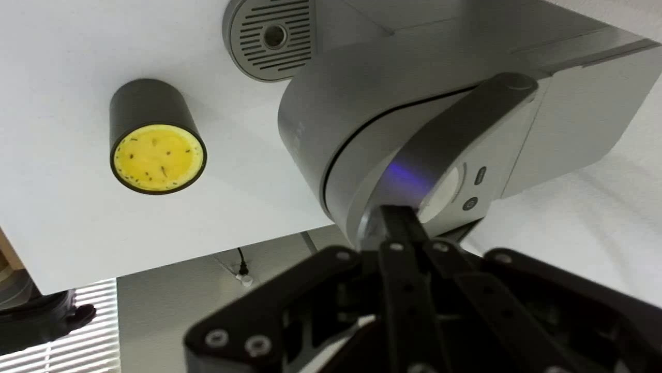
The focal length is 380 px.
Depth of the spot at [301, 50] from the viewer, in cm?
It's 43.2 cm away.
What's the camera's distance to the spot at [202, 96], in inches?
Roughly 18.2 in from the viewpoint.
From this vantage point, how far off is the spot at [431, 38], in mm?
I'd estimate 271 mm.
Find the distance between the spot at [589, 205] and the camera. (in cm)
The depth is 61.5 cm.
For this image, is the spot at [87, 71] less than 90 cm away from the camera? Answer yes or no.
Yes.
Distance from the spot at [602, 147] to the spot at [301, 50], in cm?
Best guess: 31.2 cm.
